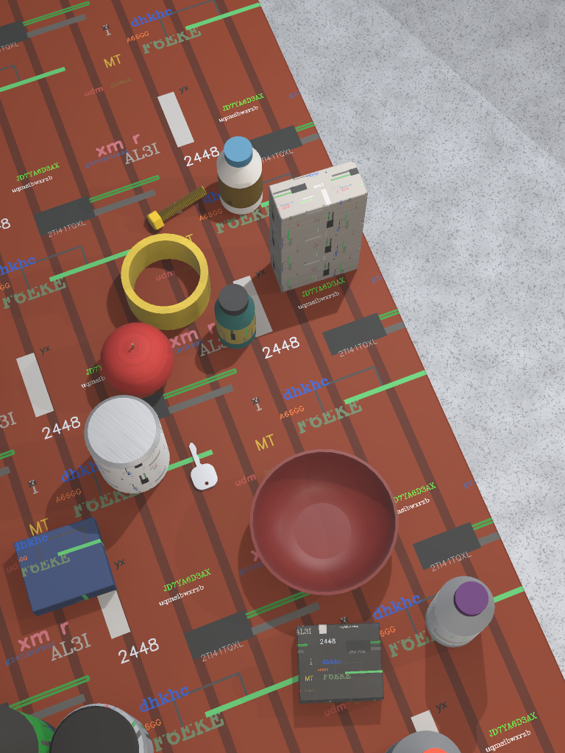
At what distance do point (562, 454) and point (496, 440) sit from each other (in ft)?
0.34

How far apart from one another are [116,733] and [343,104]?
1.35m

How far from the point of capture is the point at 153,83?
4.838 feet

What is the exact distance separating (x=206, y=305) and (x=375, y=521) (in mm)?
300

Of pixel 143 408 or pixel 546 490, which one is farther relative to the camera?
pixel 546 490

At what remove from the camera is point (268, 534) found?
50.58 inches

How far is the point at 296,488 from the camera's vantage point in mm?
1305

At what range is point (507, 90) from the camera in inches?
86.82

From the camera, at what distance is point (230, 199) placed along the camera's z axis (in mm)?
1391

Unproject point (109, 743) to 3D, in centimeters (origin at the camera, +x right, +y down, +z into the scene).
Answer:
(-15.3, 32.4, 112.0)

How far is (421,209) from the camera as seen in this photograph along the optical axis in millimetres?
2132

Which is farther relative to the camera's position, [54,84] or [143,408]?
[54,84]

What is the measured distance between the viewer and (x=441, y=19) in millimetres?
2252

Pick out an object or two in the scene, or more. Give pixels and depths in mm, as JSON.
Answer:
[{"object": "bowl", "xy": [324, 522], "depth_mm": 1302}, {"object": "bottle", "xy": [235, 317], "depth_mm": 1296}]

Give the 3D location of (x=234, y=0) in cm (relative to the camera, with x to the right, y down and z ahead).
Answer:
(-5.7, -44.7, 151.1)

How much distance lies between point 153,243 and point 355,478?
13.04 inches

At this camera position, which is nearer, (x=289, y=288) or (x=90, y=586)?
(x=90, y=586)

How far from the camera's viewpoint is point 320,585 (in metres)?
1.26
